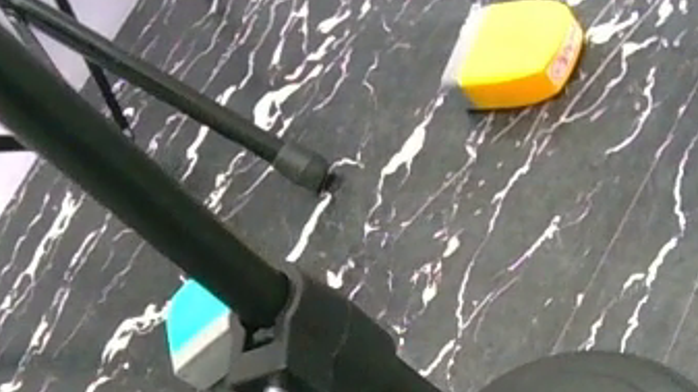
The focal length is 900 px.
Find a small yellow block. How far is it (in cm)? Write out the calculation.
Position in the image: (522, 38)
Endpoints: (454, 53), (580, 53)
Apparent size = 580 - 454 = 126 px
Real size ≈ 5.4 cm
Distance from the camera = focal length × real size / apparent size = 900 × 5.4 / 126 = 38.6 cm
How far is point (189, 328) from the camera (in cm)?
41.7
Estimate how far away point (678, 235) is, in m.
0.306
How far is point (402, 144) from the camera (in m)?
0.420
